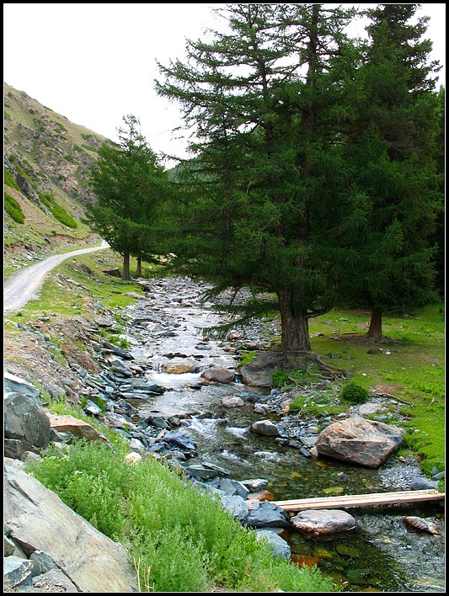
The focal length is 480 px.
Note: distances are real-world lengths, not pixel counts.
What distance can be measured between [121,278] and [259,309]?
1074 inches

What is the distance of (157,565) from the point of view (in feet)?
16.5

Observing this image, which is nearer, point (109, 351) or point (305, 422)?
point (305, 422)

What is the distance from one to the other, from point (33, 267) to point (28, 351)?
21235 millimetres

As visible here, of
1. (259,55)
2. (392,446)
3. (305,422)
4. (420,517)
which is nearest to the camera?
(420,517)

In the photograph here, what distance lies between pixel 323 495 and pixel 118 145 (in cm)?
3896

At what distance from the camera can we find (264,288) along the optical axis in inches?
819

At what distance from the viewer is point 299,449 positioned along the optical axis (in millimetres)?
12578

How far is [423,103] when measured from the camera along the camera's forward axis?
18.9m

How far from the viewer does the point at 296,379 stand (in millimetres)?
17828

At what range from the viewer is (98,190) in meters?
42.6

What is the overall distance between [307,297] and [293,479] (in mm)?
9622

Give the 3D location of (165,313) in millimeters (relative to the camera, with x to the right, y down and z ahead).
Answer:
(-4139, 1094, 33656)

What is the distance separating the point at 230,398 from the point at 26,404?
9.99m

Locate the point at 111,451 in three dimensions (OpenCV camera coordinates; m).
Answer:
(-1.72, 2.34, 7.29)

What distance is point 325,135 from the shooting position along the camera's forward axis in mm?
19344

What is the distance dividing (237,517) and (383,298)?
1627 centimetres

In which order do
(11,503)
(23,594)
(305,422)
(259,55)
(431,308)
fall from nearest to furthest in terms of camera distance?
(23,594) → (11,503) → (305,422) → (259,55) → (431,308)

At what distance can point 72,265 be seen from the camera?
123 feet

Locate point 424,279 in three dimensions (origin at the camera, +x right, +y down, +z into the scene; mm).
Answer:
(9675, -915, 23141)

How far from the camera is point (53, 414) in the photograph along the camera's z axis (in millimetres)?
9211

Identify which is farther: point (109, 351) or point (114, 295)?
point (114, 295)

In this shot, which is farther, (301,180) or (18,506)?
(301,180)
